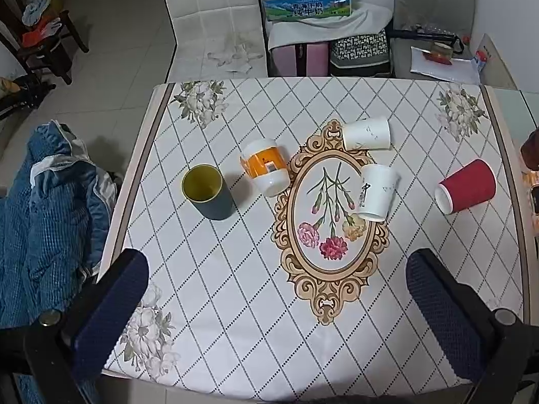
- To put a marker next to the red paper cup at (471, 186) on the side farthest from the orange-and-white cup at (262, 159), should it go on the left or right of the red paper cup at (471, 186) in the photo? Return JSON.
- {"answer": "right"}
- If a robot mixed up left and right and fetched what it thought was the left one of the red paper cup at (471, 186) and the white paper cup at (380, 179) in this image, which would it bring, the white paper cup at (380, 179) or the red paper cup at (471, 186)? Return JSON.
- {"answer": "the red paper cup"}
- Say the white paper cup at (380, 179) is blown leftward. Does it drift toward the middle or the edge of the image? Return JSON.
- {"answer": "the middle"}
